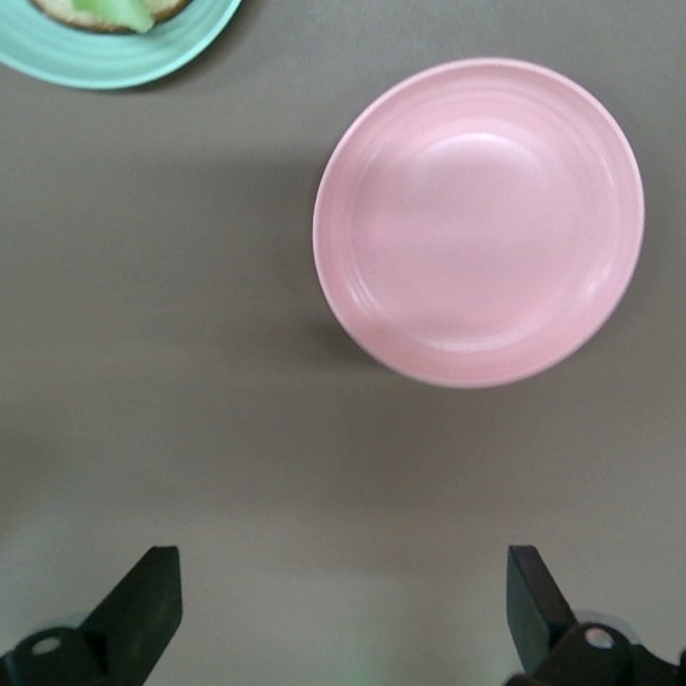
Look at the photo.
For the fingertips to meet the pink plate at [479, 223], what sideways, vertical and forward/back shift is required?
(a) left 0.072 m / up 0.125 m / forward 0.196 m
(b) left 0.072 m / down 0.125 m / forward 0.196 m
(c) right 0.072 m / up 0.125 m / forward 0.196 m
(d) right 0.072 m / down 0.125 m / forward 0.196 m
(c) right 0.072 m / up 0.125 m / forward 0.196 m
